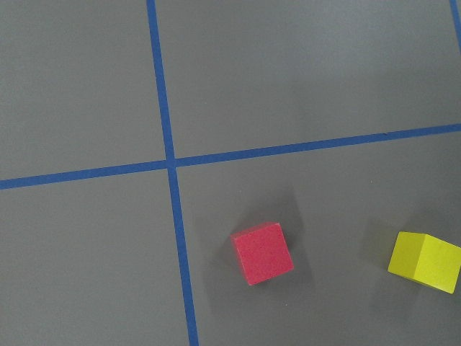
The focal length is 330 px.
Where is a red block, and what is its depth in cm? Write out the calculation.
Position in the image: (260, 245)
Edge pixels: (238, 260), (286, 244)
Size in pixels = √((286 − 238)² + (260 − 244)²) = 51 px
Actual size ≈ 5.1 cm
Depth = focal length × actual size / size in pixels = 330 × 5.1 / 51 = 33.0 cm
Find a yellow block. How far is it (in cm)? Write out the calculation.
Position in the image: (423, 259)
Edge pixels: (419, 283), (434, 237)
Size in pixels = √((434 − 419)² + (283 − 237)²) = 48 px
Actual size ≈ 5.2 cm
Depth = focal length × actual size / size in pixels = 330 × 5.2 / 48 = 35.8 cm
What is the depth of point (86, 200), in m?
0.37
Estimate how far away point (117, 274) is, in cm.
36.7
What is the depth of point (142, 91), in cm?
39.0
